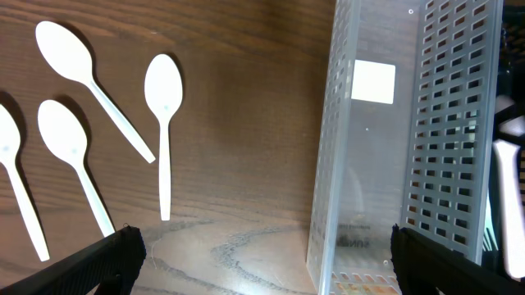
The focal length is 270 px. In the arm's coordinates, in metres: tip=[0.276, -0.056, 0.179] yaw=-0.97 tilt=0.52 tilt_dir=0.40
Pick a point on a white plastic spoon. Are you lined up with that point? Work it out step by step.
White plastic spoon: pixel (10, 135)
Where the gripper would land: (242, 188)
Gap right in the picture ≈ -0.228 m
Gap up in the picture ≈ 0.052 m
Picture right, in the arm's axes = (cos(yaw), sin(yaw)) = (cos(-0.97), sin(-0.97)) = (0.565, -0.825)
Picture up, in the arm's axes = (-sin(yaw), cos(yaw)) = (0.825, 0.565)
Move = gap right * picture right + gap up * picture up = -0.228 * (0.565, -0.825) + 0.052 * (0.825, 0.565) = (-0.086, 0.217) m
Goal = tip + move = (0.276, -0.056) + (-0.086, 0.217) = (0.190, 0.161) m
Distance to move = sqrt((-0.086)^2 + 0.217^2) = 0.233 m
Lined up (within 0.02 m)? 0.233 >= 0.02, so no
